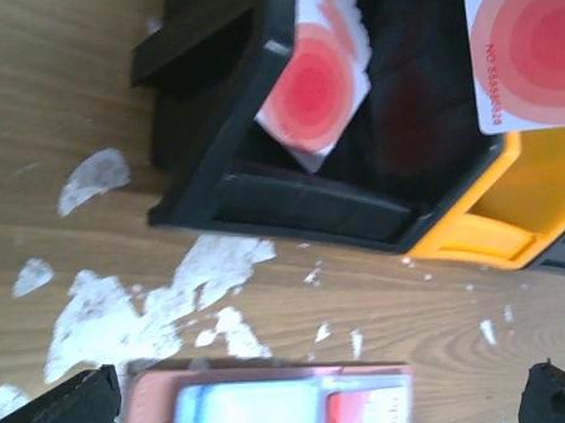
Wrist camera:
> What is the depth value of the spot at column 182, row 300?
Around 7.1in
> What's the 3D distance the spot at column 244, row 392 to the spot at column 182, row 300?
Around 1.6in
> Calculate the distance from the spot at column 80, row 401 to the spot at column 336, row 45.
Around 7.1in
